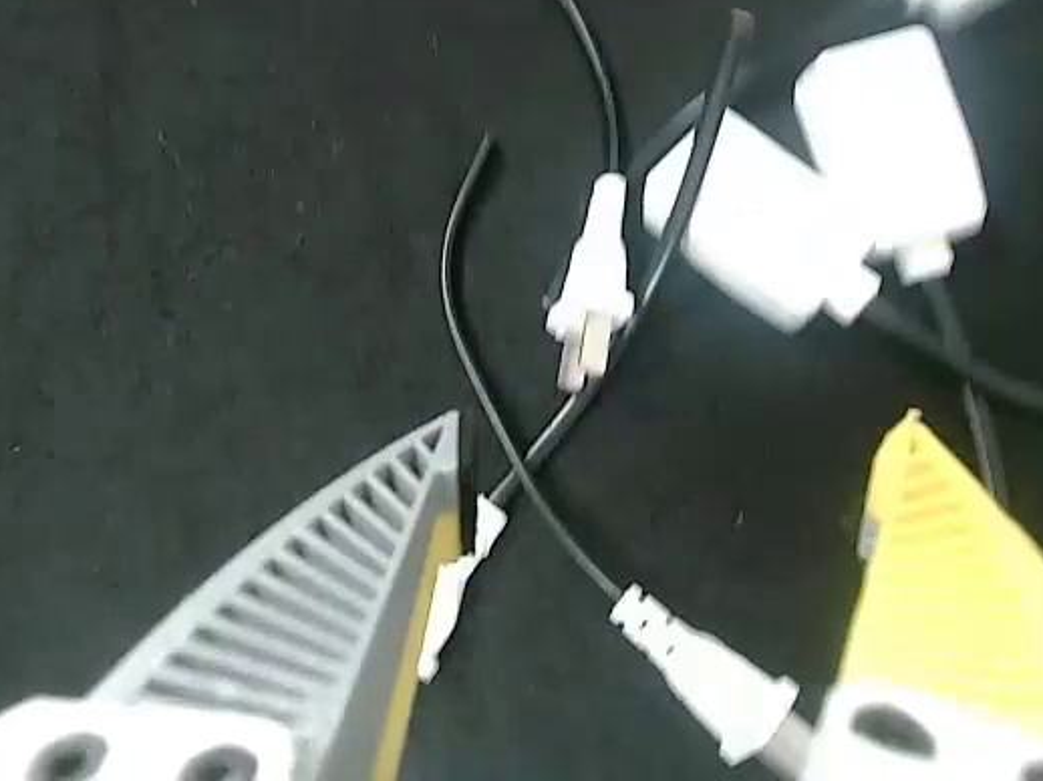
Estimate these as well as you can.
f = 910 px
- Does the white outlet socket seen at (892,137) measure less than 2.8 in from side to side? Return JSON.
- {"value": true}
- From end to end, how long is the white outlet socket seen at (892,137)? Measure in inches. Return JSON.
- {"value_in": 2}
